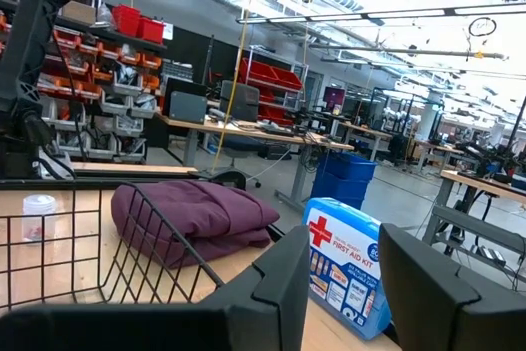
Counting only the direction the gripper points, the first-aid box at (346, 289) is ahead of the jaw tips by 237mm.
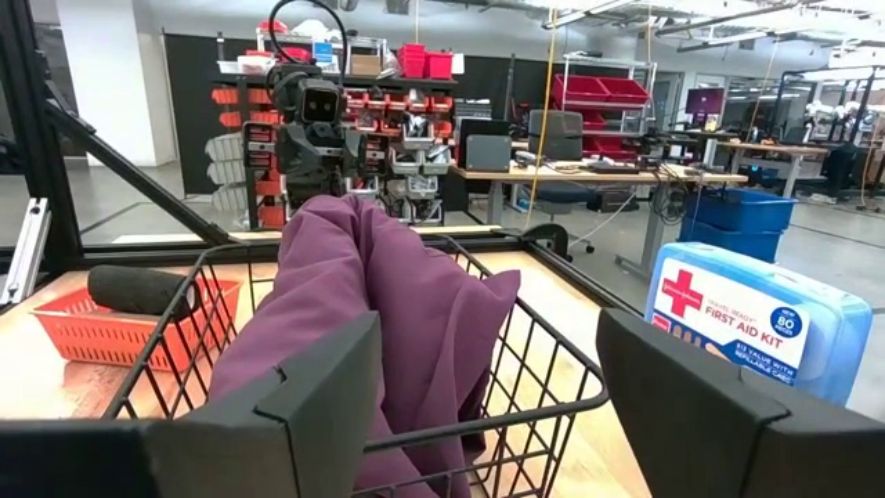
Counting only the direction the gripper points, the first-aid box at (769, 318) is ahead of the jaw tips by 185mm.
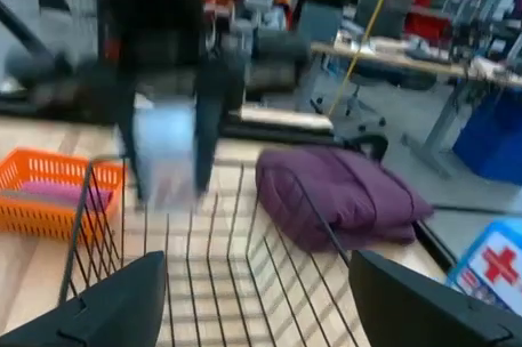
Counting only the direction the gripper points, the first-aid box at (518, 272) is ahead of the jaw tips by 220mm.
